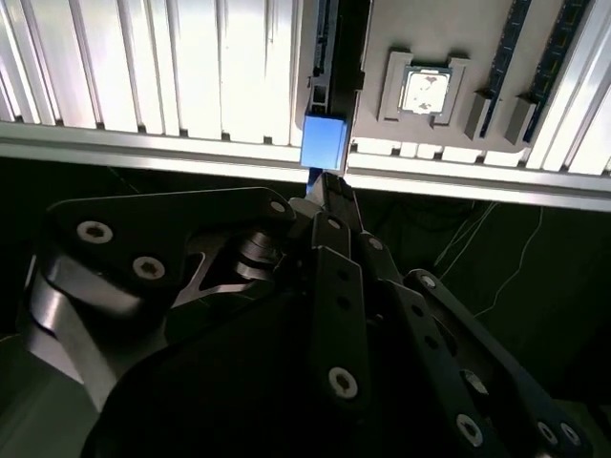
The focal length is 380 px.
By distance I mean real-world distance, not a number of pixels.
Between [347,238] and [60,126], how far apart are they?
35.4 cm

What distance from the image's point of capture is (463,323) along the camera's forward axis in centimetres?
10.8

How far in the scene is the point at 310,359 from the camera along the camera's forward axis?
0.067m

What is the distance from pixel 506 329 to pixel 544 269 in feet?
1.116

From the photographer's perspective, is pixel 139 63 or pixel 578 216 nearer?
pixel 139 63

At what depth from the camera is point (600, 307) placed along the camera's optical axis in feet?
5.101

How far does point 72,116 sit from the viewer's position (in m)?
0.350

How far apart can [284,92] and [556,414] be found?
30.0 centimetres

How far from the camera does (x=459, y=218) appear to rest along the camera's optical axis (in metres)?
1.351

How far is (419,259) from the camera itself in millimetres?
1445

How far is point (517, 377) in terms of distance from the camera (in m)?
0.094

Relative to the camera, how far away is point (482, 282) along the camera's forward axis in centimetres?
150.4

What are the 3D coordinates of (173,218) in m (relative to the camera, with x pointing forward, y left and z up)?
(0.088, 0.030, 0.002)

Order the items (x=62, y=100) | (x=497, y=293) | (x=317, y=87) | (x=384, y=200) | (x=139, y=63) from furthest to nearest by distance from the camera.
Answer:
(x=497, y=293), (x=384, y=200), (x=62, y=100), (x=139, y=63), (x=317, y=87)

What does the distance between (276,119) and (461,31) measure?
0.165 m

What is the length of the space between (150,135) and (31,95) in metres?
0.110

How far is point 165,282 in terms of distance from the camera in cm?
7.1

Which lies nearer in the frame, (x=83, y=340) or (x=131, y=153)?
(x=83, y=340)

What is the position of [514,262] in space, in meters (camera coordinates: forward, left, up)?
(1.448, -0.811, -0.138)

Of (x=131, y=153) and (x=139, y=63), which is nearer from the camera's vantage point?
(x=139, y=63)

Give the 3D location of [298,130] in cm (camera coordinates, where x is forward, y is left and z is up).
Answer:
(34.5, 0.6, 8.9)

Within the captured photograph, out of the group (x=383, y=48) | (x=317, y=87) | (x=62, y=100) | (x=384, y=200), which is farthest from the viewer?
(x=384, y=200)

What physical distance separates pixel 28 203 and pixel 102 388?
1667 mm
